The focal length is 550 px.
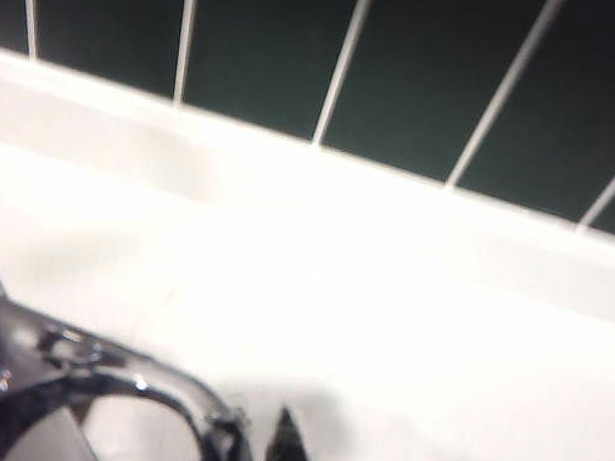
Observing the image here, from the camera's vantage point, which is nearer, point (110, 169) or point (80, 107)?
point (80, 107)

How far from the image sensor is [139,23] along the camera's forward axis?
0.878ft

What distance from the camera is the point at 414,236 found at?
12.29 inches

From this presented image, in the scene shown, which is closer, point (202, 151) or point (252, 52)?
point (252, 52)

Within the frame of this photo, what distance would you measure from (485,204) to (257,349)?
0.145m

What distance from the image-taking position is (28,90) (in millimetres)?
286

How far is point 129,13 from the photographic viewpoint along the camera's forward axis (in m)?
0.265

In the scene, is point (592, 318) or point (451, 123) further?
point (592, 318)

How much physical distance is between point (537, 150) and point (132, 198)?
0.723 feet

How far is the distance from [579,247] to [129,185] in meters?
0.252

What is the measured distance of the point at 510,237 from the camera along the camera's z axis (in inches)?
11.92

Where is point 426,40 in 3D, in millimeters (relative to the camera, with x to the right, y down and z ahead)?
(55, -88, 252)

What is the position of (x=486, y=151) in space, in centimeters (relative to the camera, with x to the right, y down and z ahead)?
(9.3, -4.1, 28.7)

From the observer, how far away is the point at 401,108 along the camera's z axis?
277mm

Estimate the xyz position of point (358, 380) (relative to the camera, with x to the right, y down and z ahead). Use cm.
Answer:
(2.4, 7.1, 26.5)

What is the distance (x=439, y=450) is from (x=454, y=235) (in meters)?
0.113

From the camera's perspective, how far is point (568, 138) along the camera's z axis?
0.901ft

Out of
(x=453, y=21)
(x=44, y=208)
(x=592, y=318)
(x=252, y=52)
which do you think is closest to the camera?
(x=453, y=21)

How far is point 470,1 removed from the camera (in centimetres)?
23.8

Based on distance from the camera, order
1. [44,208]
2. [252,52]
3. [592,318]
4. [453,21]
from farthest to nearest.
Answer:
[592,318] → [44,208] → [252,52] → [453,21]

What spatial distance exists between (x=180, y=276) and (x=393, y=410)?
0.122 m

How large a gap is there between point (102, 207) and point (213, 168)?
0.210 ft

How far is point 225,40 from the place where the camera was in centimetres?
26.7
